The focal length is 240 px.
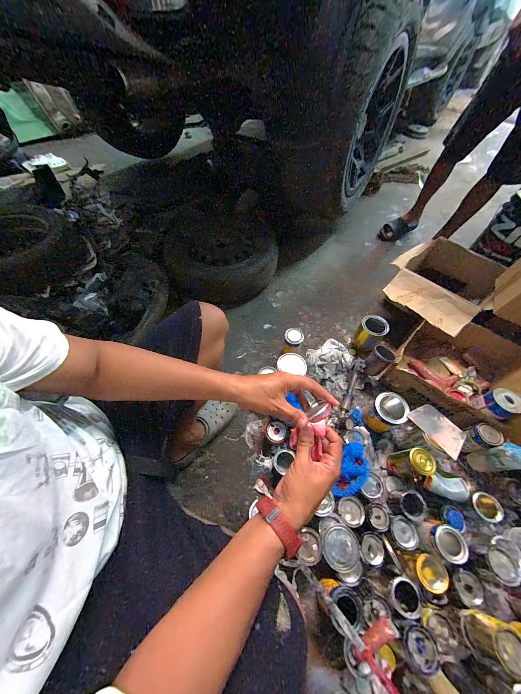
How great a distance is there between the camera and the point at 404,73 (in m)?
0.982

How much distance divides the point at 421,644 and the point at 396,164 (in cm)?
284.4

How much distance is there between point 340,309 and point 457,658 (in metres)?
1.106

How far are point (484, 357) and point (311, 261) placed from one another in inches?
35.15

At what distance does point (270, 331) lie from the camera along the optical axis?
1.091 meters

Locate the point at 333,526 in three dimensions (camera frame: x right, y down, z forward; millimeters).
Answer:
(197, 485, 639)

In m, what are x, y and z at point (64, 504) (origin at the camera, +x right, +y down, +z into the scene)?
(-0.234, 0.188, 0.282)

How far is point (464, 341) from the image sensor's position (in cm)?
96.7

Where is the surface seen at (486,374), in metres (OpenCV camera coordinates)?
(0.907, 0.110, 0.951)

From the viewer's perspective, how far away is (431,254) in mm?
1172

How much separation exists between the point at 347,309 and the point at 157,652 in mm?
1183

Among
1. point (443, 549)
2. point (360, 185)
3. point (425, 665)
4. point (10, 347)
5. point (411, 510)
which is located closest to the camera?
point (10, 347)

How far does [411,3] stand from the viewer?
78.0 centimetres

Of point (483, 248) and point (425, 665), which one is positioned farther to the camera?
point (483, 248)

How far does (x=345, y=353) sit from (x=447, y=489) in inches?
20.69

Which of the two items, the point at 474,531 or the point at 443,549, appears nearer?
the point at 443,549

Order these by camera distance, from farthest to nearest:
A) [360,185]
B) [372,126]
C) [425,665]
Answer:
1. [360,185]
2. [372,126]
3. [425,665]

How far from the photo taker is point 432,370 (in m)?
0.975

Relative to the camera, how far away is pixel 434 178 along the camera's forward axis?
46.79 inches

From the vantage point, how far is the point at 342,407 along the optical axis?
804 millimetres

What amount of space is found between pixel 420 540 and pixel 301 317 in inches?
34.20

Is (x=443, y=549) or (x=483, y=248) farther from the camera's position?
(x=483, y=248)

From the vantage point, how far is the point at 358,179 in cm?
131.9
